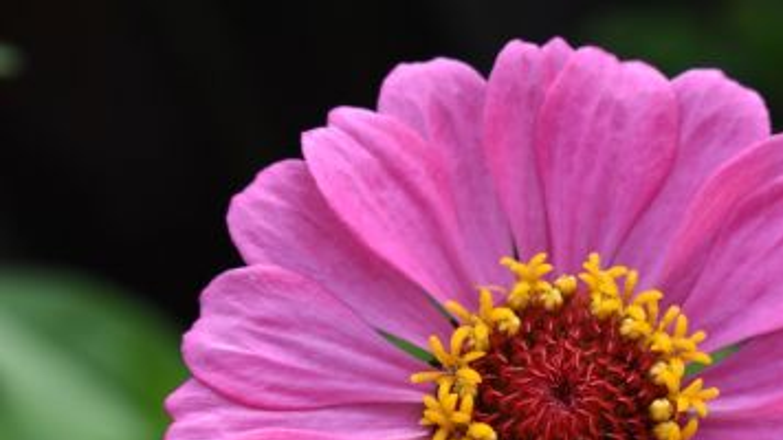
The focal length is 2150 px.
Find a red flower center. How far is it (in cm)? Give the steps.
Pixel: (566, 392)
Opposite edges: (478, 421), (654, 359)
Size in the image = sqrt((654 - 478)^2 + (421 - 359)^2) = 187 px
Actual size: about 1.8 cm
Distance = focal length * actual size / size in the image = 2150 * 1.8 / 187 = 20.7 cm
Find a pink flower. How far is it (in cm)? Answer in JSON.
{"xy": [555, 423], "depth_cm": 20.2}
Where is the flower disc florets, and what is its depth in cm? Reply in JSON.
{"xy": [564, 401], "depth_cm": 20.4}
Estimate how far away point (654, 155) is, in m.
0.19
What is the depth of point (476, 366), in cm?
20.4
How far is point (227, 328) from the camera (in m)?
0.19
